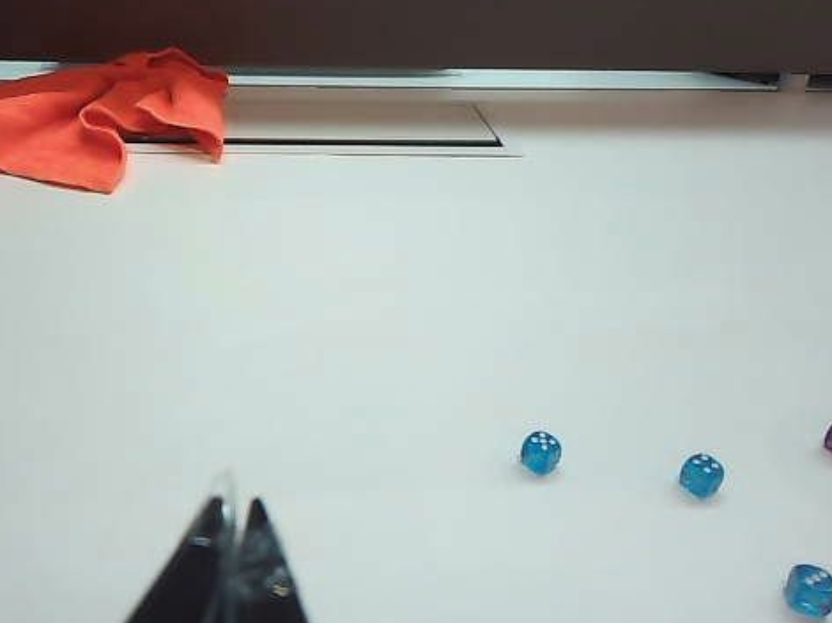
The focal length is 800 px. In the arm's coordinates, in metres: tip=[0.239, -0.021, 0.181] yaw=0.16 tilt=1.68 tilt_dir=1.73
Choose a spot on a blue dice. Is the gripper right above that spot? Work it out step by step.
Blue dice: at (809, 592)
Going straight down, the gripper lands: below the image
Error right in the image: about 0.171 m
Error up in the image: about 0.123 m
Image right, in the arm's axes = (cos(yaw), sin(yaw)) = (cos(0.16), sin(0.16)) = (0.987, 0.159)
Image up, in the arm's axes = (-sin(yaw), cos(yaw)) = (-0.159, 0.987)
Move = error right * image right + error up * image up = 0.171 * (0.987, 0.159) + 0.123 * (-0.159, 0.987) = (0.149, 0.149) m
Target = tip + move = (0.239, -0.021) + (0.149, 0.149) = (0.388, 0.128) m
Distance to move = sqrt(0.149^2 + 0.149^2) = 0.211 m
Lined up (within 0.02 m)? 0.211 >= 0.02, so no
